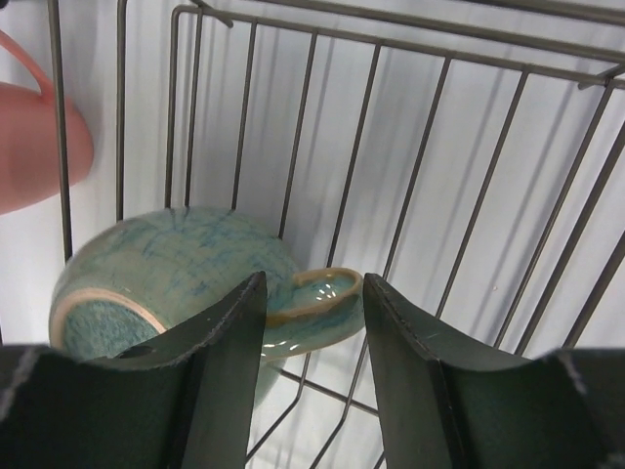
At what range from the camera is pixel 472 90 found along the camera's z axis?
174 millimetres

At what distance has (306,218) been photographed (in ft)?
0.73

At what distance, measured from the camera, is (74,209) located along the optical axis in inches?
11.19

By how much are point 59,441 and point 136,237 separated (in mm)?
121

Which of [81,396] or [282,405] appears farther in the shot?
[282,405]

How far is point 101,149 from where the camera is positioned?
25.8 centimetres

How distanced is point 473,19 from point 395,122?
2.12 inches

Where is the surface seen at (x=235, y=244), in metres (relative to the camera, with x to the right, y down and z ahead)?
(-0.032, 0.003, 0.153)

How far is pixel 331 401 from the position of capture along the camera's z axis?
0.839 feet

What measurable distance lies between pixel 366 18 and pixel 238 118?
86 millimetres

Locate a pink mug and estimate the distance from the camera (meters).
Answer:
(29, 147), 0.217 meters

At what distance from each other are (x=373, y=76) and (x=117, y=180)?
17.5cm

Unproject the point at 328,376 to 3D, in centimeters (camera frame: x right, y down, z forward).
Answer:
(0.8, 9.2, 25.0)

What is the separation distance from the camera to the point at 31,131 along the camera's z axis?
0.22 metres

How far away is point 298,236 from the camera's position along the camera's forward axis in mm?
227

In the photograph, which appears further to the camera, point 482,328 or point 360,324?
point 482,328

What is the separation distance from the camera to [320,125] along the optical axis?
0.20 meters

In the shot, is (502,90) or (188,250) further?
(502,90)
